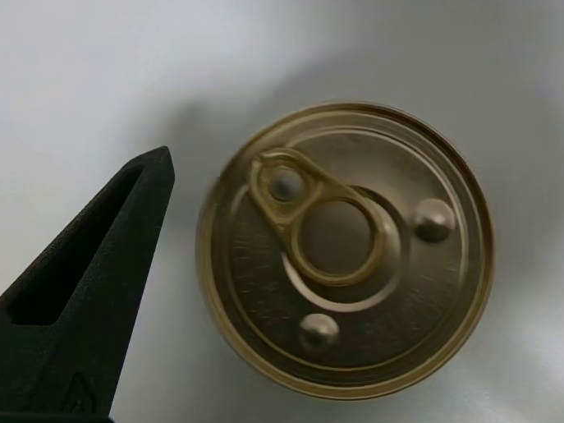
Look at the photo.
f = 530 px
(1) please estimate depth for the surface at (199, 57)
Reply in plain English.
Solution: The camera is separated from the surface at (199, 57) by 161 mm.
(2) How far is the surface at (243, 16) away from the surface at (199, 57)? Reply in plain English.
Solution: The distance separating the surface at (243, 16) and the surface at (199, 57) is roughly 18 mm.
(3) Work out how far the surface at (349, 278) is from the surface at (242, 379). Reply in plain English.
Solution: The distance of the surface at (349, 278) from the surface at (242, 379) is about 56 mm.
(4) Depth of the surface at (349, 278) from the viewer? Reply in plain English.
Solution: Relative to the camera, the surface at (349, 278) sits at a depth of 123 mm.
